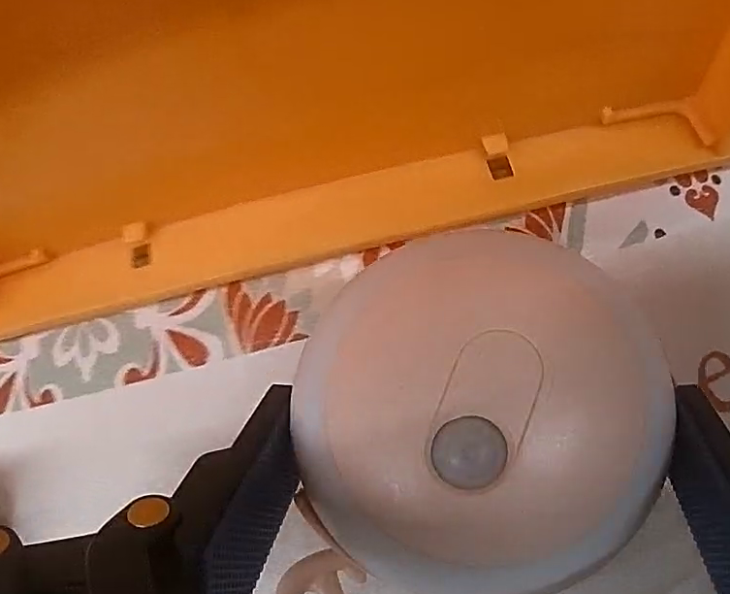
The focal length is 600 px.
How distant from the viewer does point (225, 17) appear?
90mm

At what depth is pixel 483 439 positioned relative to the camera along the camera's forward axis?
0.299 feet

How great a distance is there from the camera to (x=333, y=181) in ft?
0.48

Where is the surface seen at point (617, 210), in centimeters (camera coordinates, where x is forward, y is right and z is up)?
(15.2, 6.9, 2.3)

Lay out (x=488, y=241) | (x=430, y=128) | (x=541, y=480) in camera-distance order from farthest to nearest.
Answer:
(x=430, y=128) > (x=488, y=241) > (x=541, y=480)

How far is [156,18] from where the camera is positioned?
86 millimetres

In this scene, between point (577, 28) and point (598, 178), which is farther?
point (598, 178)

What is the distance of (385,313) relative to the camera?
0.343 feet

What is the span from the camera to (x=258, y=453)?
0.10 meters

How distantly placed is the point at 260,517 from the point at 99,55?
8.3 centimetres

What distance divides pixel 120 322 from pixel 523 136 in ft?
0.40

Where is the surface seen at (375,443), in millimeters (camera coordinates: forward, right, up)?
(97, 1, -24)

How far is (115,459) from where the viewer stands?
14.8cm

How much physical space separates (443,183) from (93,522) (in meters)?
0.13

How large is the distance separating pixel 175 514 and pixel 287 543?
0.06 m

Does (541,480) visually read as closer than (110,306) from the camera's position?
Yes

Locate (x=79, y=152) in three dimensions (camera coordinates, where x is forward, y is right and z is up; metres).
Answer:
(0.115, -0.062, 0.028)

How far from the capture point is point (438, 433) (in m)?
0.09

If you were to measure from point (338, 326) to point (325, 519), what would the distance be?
0.04 meters

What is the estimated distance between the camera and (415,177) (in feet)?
0.47

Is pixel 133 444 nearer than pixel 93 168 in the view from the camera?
No

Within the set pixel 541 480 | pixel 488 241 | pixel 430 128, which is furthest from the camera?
pixel 430 128

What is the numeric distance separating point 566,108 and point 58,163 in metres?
0.12
